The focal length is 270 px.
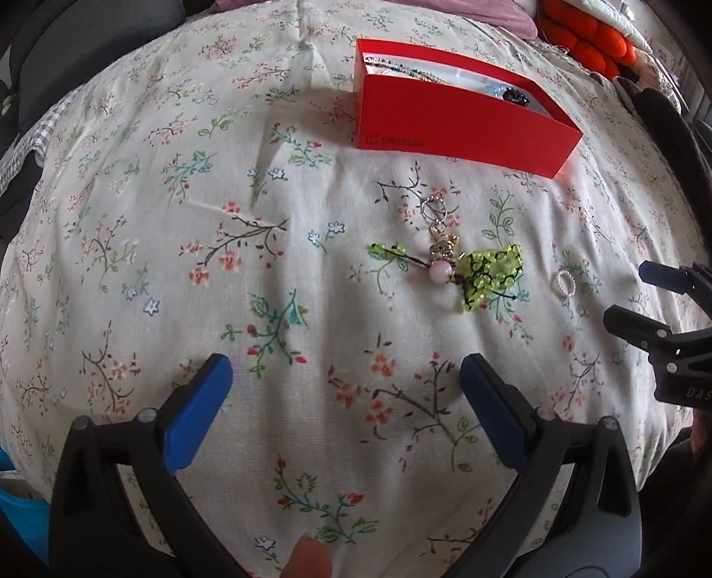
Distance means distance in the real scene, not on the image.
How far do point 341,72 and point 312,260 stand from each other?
211mm

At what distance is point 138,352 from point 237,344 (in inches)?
2.19

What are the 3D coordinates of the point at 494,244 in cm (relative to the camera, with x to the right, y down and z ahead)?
(9.1, -2.1, 14.7)

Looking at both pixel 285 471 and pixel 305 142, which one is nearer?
pixel 285 471

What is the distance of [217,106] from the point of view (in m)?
0.18

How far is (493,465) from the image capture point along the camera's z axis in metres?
0.09

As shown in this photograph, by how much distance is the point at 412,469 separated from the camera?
3.70 inches

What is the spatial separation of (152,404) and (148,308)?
0.159 feet

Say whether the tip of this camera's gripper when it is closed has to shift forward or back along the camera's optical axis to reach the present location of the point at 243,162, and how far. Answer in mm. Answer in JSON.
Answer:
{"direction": "forward", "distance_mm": 24}

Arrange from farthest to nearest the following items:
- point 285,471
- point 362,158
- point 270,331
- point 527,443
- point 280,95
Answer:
point 280,95 > point 362,158 > point 270,331 > point 285,471 > point 527,443

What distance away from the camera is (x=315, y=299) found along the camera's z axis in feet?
0.41

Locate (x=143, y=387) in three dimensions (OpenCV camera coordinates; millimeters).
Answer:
(-96, 52, 98)

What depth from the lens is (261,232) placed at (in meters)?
0.14

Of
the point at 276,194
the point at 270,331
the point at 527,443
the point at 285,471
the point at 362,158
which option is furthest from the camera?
the point at 362,158

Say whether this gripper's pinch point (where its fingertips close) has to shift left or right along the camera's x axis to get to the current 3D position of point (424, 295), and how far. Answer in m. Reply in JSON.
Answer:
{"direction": "right", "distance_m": 0.039}

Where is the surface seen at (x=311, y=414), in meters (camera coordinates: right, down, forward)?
(-0.014, 0.056, 0.103)

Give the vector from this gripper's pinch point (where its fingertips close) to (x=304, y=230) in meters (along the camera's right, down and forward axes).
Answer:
(-0.020, -0.061, 0.009)

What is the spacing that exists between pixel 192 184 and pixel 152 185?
0.134 ft

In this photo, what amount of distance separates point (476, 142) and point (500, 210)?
5.1 cm

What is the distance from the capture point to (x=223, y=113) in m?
0.18

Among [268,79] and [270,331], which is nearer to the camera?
[270,331]

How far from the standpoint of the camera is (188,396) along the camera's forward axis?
0.241 ft

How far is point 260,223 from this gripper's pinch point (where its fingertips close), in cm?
7.8

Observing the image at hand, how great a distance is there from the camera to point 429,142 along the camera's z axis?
0.532 ft

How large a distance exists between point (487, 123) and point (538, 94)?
0.12 metres

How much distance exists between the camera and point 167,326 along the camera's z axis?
112 millimetres

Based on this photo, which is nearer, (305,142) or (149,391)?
(149,391)
